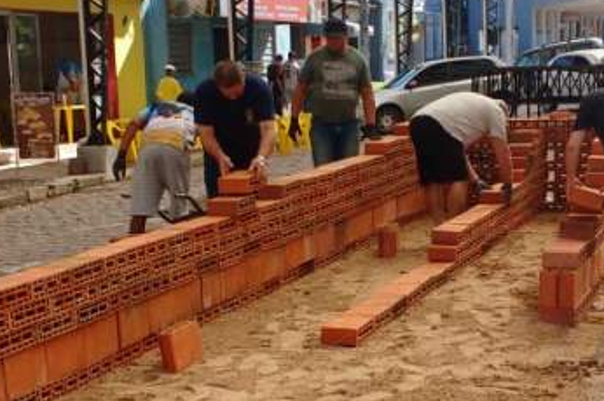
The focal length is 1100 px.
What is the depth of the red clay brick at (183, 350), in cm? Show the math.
Edge pixels: (180, 322), (180, 372)
Actual size ~ 27.3 cm
Size in pixels = 372 - 322 = 50 px
Depth = focal length * actual size / size in pixels = 1100 * 27.3 / 50 = 600.6 cm
